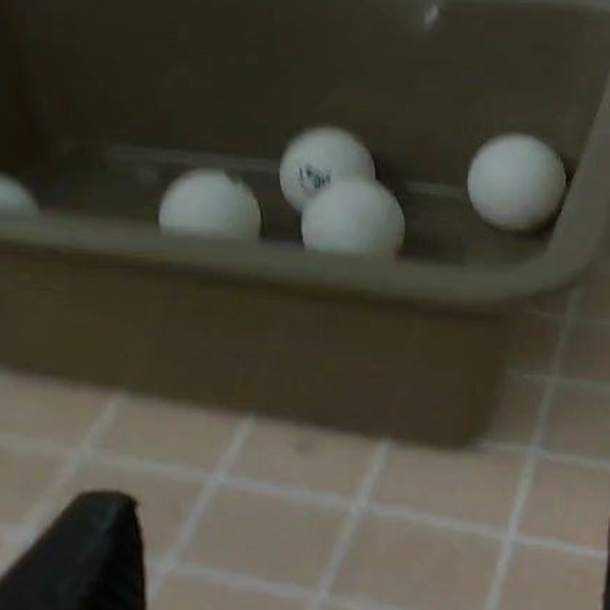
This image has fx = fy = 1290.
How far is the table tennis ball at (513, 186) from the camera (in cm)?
52.4
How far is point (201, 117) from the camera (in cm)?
58.6
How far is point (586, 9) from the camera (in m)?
0.513
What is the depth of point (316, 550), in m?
0.401
